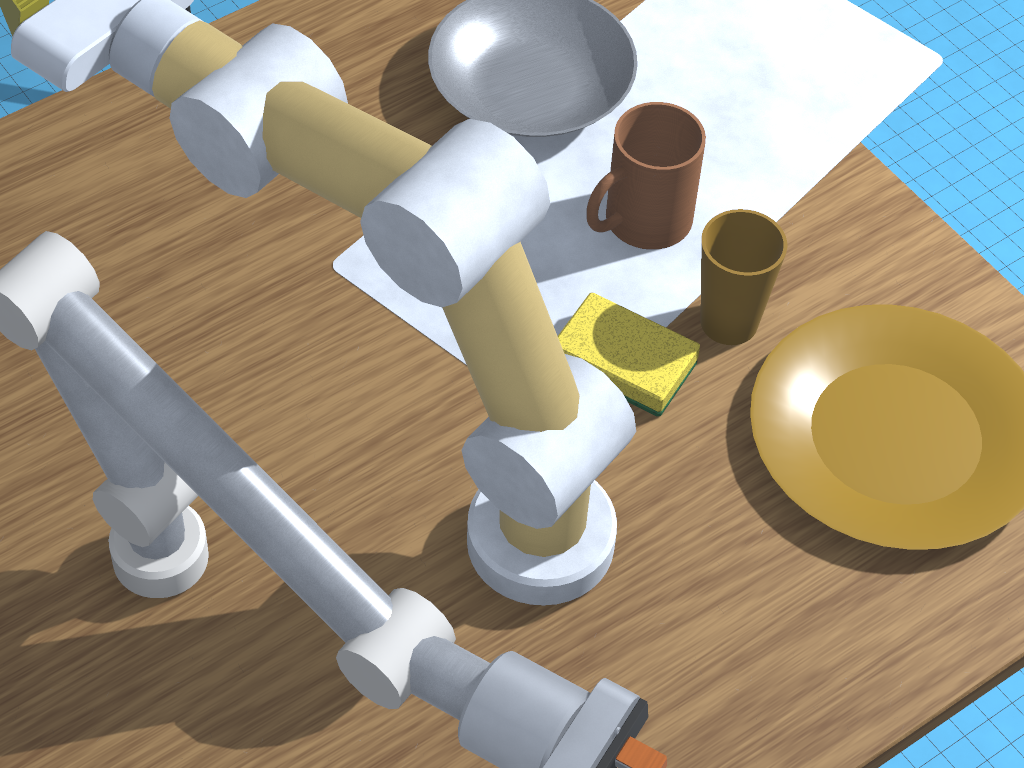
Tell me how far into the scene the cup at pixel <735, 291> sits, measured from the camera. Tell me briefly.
172 cm.
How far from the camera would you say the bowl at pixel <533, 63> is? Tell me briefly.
Around 197 cm.
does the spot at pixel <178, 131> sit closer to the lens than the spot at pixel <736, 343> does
yes
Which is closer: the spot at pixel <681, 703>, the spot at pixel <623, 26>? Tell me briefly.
The spot at pixel <681, 703> is nearer the lens.
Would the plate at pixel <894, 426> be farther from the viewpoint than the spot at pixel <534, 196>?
yes
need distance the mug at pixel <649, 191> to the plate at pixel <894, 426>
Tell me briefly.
I'd say 28 cm.
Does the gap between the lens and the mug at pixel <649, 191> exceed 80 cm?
yes
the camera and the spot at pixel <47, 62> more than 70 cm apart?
yes
